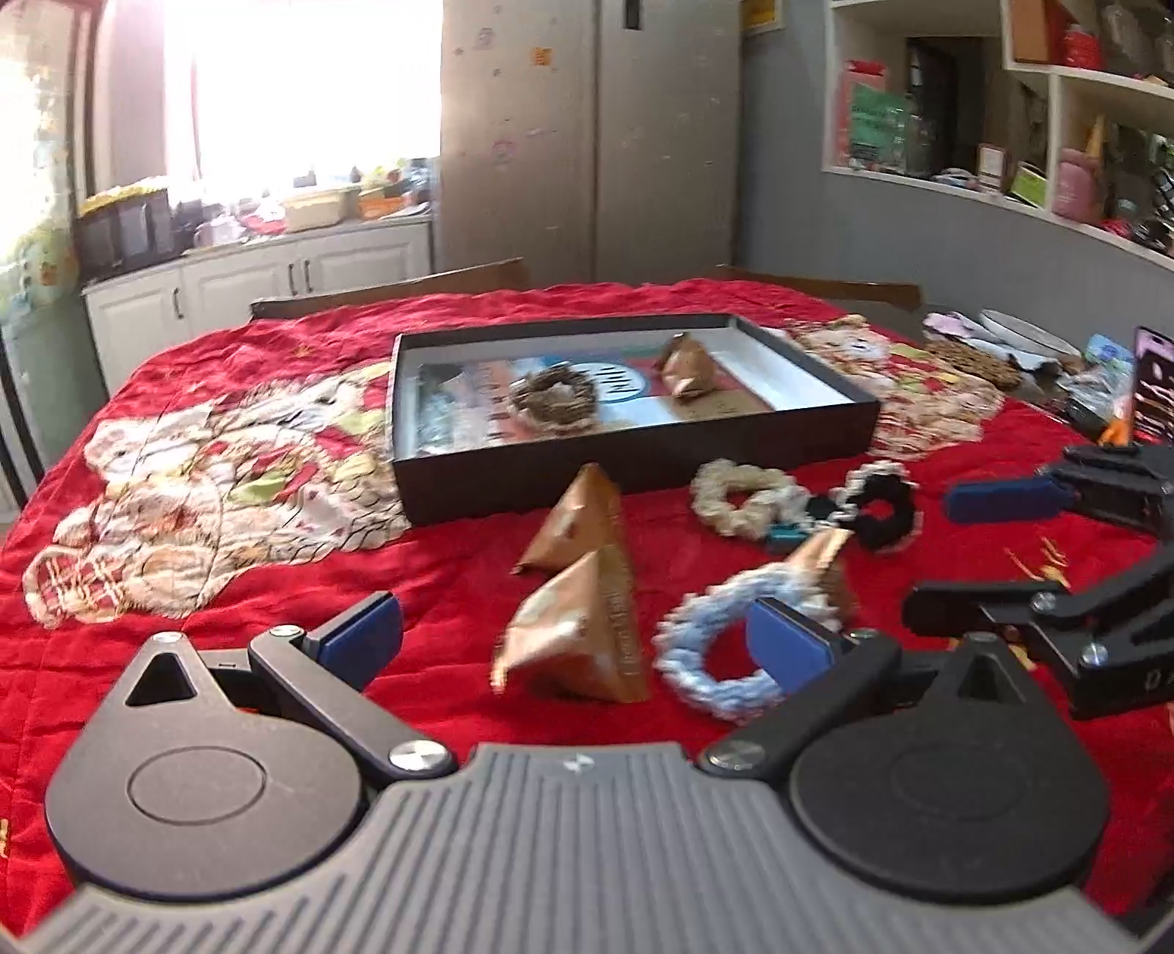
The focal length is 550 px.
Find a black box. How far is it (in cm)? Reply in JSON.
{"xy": [833, 422], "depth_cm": 32.5}
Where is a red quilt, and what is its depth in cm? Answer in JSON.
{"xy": [450, 577], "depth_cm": 24.6}
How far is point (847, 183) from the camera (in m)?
1.168
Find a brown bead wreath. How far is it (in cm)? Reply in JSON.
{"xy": [556, 398], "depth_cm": 37.3}
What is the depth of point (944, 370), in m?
0.508
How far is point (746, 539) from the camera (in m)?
0.270
